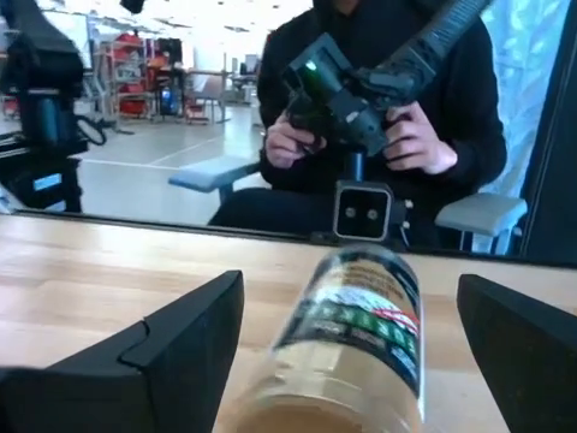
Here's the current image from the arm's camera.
Input: Estimate the extra distance from the camera to pixel column 117, row 72 compared with pixel column 261, row 310. Answer in centimetres.
Output: 303.6
Input: Please compute the straight-line distance between pixel column 77, row 88 and pixel column 261, row 310. Answer in centimetres.
Output: 52.5
Input: Give the depth of pixel column 155, row 122 relative to the camera. Answer in centimetres.
Output: 344.0
